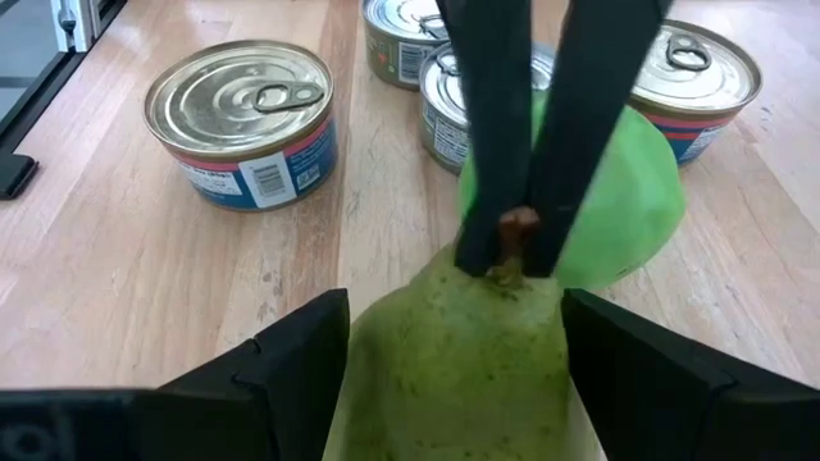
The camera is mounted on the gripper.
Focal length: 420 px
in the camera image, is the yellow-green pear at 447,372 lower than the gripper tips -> yes
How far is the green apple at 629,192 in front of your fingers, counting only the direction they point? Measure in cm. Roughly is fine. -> ~3 cm
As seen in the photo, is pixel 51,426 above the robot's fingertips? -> no
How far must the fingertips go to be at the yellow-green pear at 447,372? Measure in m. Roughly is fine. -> ~0.03 m
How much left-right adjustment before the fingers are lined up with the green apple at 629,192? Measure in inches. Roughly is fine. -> 2 in to the right
